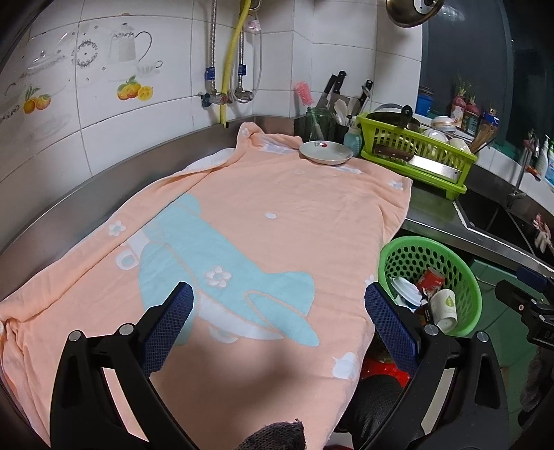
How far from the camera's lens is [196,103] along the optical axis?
1.694ft

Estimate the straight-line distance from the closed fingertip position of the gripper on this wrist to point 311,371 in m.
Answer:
0.144

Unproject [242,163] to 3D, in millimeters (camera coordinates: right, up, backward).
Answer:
(-110, 183, -619)

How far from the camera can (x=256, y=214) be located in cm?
42.0

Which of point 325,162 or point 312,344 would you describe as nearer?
point 312,344

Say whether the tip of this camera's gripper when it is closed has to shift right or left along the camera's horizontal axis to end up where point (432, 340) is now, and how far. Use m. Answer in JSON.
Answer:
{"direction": "right", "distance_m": 0.058}

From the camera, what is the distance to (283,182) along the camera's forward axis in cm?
53.1

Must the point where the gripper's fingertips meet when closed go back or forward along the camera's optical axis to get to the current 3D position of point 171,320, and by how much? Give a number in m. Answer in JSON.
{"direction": "back", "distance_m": 0.048}

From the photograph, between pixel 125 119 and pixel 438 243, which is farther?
pixel 438 243

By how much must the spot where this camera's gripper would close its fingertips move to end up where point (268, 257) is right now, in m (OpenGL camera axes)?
(-0.016, -0.016, -0.200)

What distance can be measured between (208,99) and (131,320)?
587 millimetres

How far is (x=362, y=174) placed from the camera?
0.580 metres

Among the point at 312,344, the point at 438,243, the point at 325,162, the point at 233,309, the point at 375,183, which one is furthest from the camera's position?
the point at 325,162

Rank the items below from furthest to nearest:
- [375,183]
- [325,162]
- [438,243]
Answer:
[325,162] → [375,183] → [438,243]

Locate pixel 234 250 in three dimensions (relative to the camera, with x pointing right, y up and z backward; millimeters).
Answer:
(-72, -43, -339)

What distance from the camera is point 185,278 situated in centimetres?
28.6

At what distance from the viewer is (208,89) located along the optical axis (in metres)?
0.521

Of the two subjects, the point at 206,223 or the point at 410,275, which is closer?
the point at 206,223

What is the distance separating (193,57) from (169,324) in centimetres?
63.9

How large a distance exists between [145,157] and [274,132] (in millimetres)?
510

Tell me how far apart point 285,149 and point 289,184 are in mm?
268

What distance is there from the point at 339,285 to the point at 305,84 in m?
0.704

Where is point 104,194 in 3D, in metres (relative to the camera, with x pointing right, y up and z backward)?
(-0.367, 0.062, -0.336)

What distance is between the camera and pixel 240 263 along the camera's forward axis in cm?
31.7

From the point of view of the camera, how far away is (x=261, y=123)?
78.8 cm

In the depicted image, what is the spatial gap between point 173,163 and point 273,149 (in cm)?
35.7

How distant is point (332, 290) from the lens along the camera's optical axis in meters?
0.281
